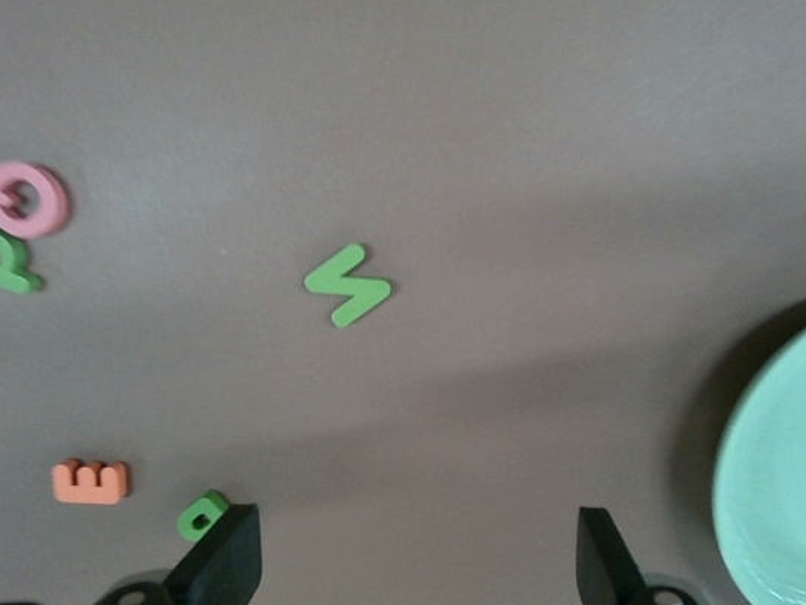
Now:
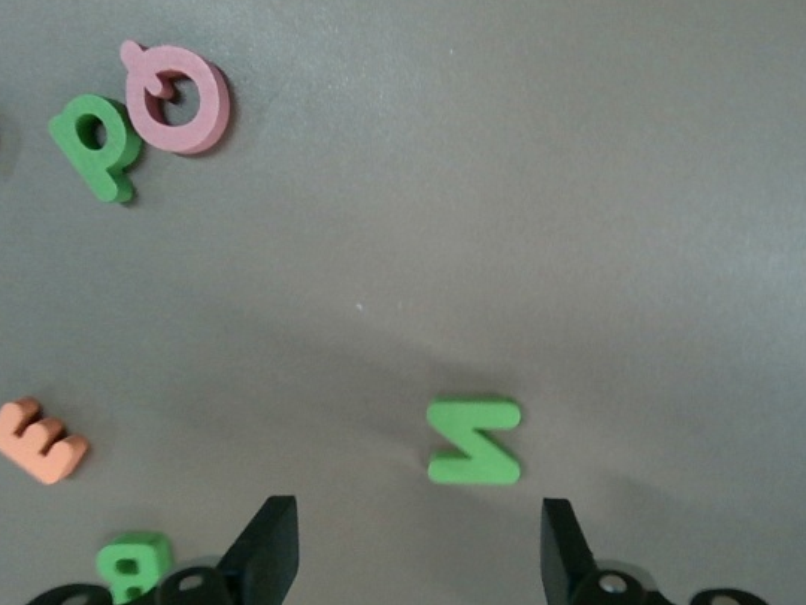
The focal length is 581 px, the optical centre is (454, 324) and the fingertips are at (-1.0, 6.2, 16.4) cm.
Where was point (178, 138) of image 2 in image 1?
[40, 222]
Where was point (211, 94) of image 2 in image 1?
[41, 182]
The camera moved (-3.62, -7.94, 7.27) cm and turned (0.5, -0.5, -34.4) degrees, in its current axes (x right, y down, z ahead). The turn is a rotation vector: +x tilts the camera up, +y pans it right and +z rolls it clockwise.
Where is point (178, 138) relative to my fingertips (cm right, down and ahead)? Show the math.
Same point in image 1: (40, 222)
Lens distortion: small
Without the rotation = (40, 222) rotated by (-0.5, 0.5, 34.4) degrees = (176, 15)
Parallax in y = 15 - 138 = -123 px
Pixels from centre = 15 - 324 = -309 px
Depth = (focal length * move down - pixels from centre * move ahead) / parallax = (581 * (-7.94) - (-309) * 7.27) / (-123) = (-4613.14 - (-2246.43)) / (-123) = -2366.71 / (-123) = 19.2 cm
Right of the camera = (x - centre x) * depth / focal length = (178 - 454) * 19.2 / 581 = -9.1 cm
Down from the camera = (y - centre y) * depth / focal length = (138 - 324) * 19.2 / 581 = -6.1 cm
Offset = (right, down, depth) - fingertips = (-9.1, -6.1, 19.2) - (-1.0, 6.2, 16.4) = (-8.1, -12.3, 2.8) cm
Between the fingers? no
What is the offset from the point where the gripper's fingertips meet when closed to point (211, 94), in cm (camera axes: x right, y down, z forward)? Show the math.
Same point in image 1: (41, 182)
Lens distortion: small
Without the rotation = (41, 182) rotated by (-0.5, 0.5, 34.4) degrees = (199, -17)
Parallax in y = -17 - 94 = -111 px
Pixels from centre = -17 - 324 = -341 px
Depth = (focal length * move down - pixels from centre * move ahead) / parallax = (581 * (-7.94) - (-341) * 7.27) / (-111) = (-4613.14 - (-2479.07)) / (-111) = -2134.07 / (-111) = 19.2 cm
Right of the camera = (x - centre x) * depth / focal length = (211 - 454) * 19.2 / 581 = -8.0 cm
Down from the camera = (y - centre y) * depth / focal length = (94 - 324) * 19.2 / 581 = -7.6 cm
Offset = (right, down, depth) - fingertips = (-8.0, -7.6, 19.2) - (-1.0, 6.2, 16.4) = (-7.0, -13.8, 2.8) cm
Between the fingers? no
